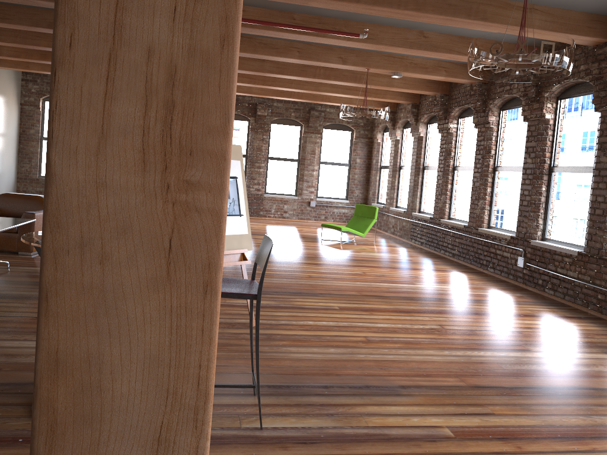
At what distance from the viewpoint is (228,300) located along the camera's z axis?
5.39 meters

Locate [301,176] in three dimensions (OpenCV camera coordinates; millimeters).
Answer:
(-58, -760, 14785)

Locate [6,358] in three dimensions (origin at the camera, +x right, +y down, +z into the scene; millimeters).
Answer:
(-1931, 1010, 3410)

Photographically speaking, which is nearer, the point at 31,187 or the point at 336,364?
the point at 336,364

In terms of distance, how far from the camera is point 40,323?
2.79ft

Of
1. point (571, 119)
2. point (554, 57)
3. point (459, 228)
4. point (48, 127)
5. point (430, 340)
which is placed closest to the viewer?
point (48, 127)

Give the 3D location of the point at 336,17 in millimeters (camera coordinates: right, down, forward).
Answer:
(431, -2390, 6753)

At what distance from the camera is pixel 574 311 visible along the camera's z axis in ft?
20.2

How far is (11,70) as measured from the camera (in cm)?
1258

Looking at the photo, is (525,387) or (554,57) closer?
(525,387)

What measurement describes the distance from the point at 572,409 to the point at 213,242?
334 cm

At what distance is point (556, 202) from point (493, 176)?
1.69m

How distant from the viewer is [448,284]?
23.8 ft

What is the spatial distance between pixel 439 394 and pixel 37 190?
1286 centimetres

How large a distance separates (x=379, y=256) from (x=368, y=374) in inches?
224

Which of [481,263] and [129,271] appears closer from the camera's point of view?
[129,271]

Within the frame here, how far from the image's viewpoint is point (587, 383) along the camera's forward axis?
3.84 metres

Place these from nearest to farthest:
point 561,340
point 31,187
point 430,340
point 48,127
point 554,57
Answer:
point 48,127 < point 554,57 < point 430,340 < point 561,340 < point 31,187

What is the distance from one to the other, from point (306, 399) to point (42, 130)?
505 inches

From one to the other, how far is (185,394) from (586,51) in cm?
709

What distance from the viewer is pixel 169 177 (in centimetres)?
87

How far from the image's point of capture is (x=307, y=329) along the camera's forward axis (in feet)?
15.1

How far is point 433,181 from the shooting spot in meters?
11.1
